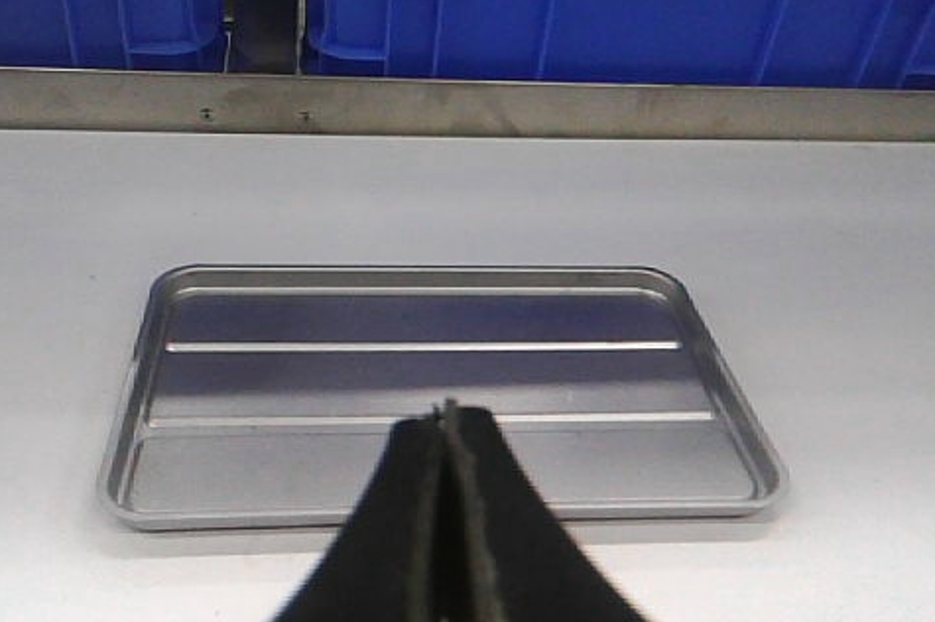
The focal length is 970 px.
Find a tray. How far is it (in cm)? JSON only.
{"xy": [396, 315], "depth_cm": 42.8}
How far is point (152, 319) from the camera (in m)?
0.407
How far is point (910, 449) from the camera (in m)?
0.383
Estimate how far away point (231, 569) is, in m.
0.310
